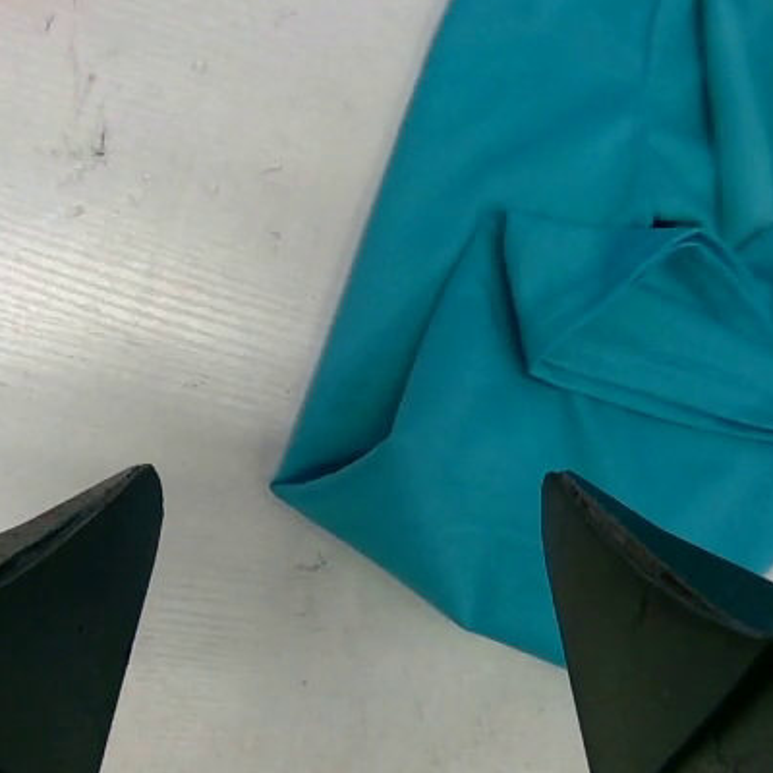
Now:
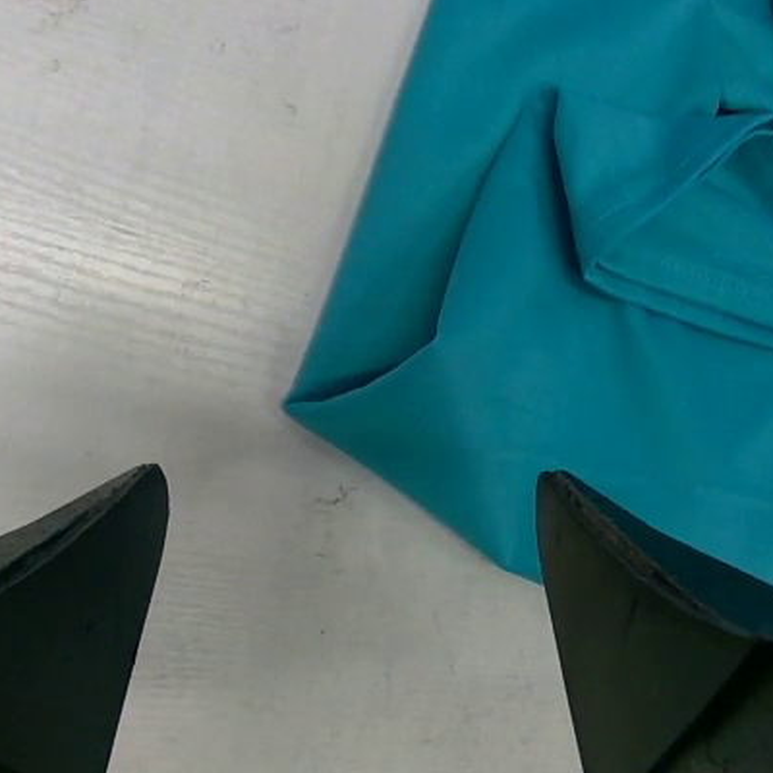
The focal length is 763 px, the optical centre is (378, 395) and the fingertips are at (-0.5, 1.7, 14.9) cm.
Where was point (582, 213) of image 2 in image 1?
[529, 316]
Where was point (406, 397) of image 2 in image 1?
[376, 477]
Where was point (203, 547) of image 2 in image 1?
[199, 607]
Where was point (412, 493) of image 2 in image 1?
[382, 562]
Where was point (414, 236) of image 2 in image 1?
[382, 339]
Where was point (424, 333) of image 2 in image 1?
[388, 422]
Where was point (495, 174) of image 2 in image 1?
[452, 285]
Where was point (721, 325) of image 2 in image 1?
[659, 410]
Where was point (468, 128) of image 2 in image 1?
[429, 245]
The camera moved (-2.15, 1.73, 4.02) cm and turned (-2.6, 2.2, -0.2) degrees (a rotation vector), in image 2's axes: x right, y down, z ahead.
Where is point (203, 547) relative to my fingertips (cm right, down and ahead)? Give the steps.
Same point in image 1: (199, 607)
Lens distortion: small
Corrected for the turn = (199, 607) rotated by (2.6, -2.2, 0.2) degrees = (169, 571)
Shift in x = 169 − 203 = -34 px
Pixels from centre = 169 − 378 = -209 px
Depth = (focal length × move right − pixels from centre × move ahead) ÷ shift = (763 × (-2.15) − (-209) × 4.02) ÷ (-34) = (-1640.45 − (-840.18)) ÷ (-34) = -800.27 ÷ (-34) = 23.5 cm
Right of the camera = (x − centre x) × depth ÷ focal length = (203 − 378) × 23.5 ÷ 763 = -5.4 cm
Down from the camera = (y − centre y) × depth ÷ focal length = (547 − 395) × 23.5 ÷ 763 = 4.7 cm
Offset = (right, down, depth) − fingertips = (-5.4, 4.7, 23.5) − (-0.5, 1.7, 14.9) = (-4.9, 3.0, 8.6) cm
If I closed now, would that point be between the fingertips? no
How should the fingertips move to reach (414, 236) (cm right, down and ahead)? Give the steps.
Same point in image 1: (382, 339)
Lens distortion: small
Corrected for the turn = (382, 339) rotated by (2.6, -2.2, 0.2) degrees = (353, 304)
Shift in y = 304 − 236 = 68 px
Pixels from centre = 304 − 395 = -91 px
Depth = (focal length × move down − pixels from centre × move ahead) ÷ shift = (763 × 1.73 − (-91) × 4.02) ÷ 68 = (1319.99 − (-365.82)) ÷ 68 = 1685.81 ÷ 68 = 24.8 cm
Right of the camera = (x − centre x) × depth ÷ focal length = (414 − 378) × 24.8 ÷ 763 = 1.2 cm
Down from the camera = (y − centre y) × depth ÷ focal length = (236 − 395) × 24.8 ÷ 763 = -5.2 cm
Offset = (right, down, depth) − fingertips = (1.2, -5.2, 24.8) − (-0.5, 1.7, 14.9) = (1.7, -6.9, 9.9) cm
If I closed now, would that point be between the fingertips? no
